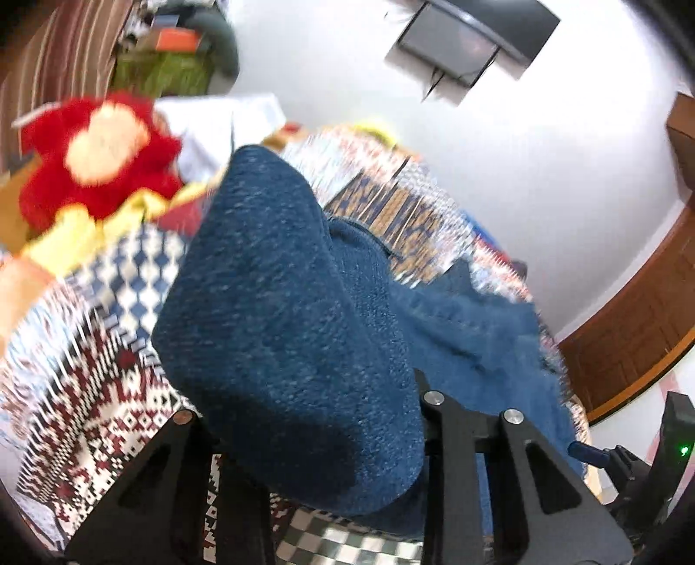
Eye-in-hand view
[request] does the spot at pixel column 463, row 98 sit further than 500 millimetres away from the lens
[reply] yes
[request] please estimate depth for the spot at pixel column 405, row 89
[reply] about 1034 millimetres
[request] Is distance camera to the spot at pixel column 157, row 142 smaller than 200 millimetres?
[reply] no
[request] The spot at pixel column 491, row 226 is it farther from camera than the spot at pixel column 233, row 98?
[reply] yes
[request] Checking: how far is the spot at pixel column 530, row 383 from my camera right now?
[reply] about 233 millimetres
